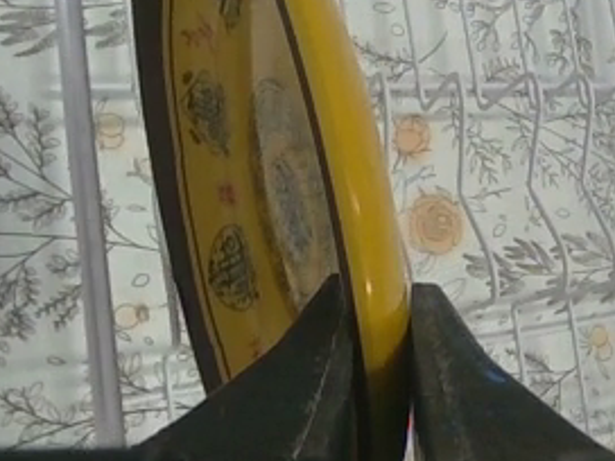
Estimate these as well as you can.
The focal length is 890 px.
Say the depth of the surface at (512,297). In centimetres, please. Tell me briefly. The surface at (512,297) is at a depth of 39.6 centimetres.
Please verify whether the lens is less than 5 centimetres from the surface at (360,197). No.
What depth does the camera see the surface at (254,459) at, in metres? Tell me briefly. The surface at (254,459) is at a depth of 0.076 metres.
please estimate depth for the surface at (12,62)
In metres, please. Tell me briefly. From the viewpoint of this photo, the surface at (12,62) is 0.317 metres away.
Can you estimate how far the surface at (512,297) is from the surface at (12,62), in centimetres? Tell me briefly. Straight-line distance, the surface at (12,62) to the surface at (512,297): 22.8 centimetres.
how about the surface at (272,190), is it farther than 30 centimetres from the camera No.
